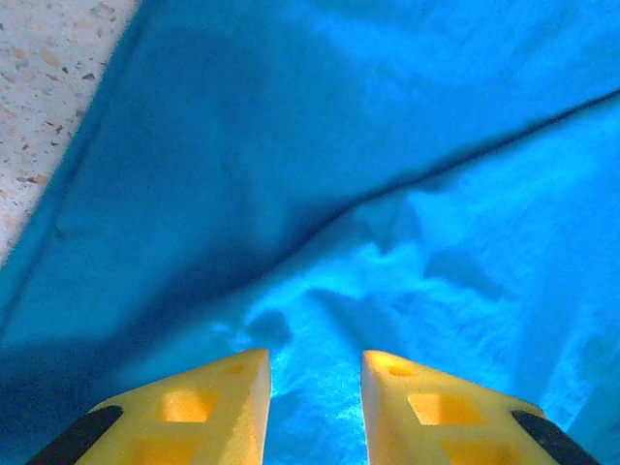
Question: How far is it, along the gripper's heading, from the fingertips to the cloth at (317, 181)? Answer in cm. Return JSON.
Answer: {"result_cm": 7.0}

